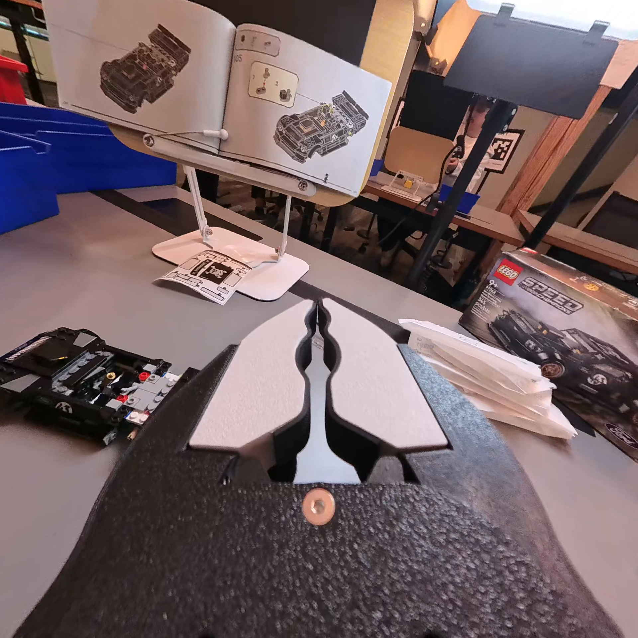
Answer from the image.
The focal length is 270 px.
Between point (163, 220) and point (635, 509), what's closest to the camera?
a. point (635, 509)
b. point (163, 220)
a.

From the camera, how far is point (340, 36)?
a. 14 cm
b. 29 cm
b.

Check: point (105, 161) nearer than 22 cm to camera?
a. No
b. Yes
a.

